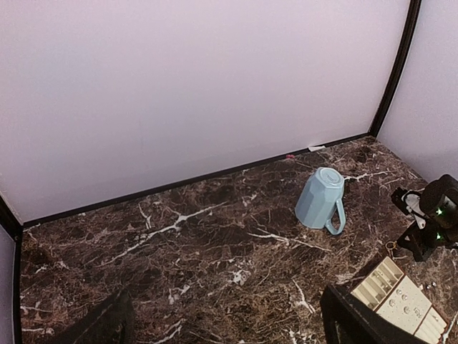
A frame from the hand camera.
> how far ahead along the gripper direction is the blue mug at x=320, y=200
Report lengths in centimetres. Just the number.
30.9
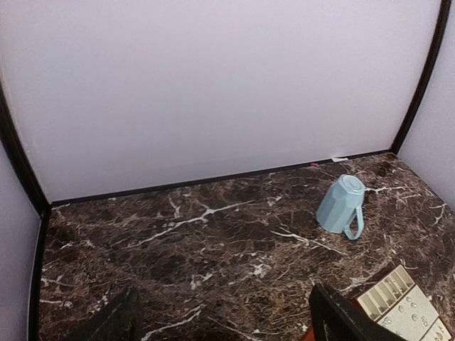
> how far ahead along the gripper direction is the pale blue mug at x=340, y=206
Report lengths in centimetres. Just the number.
31.0
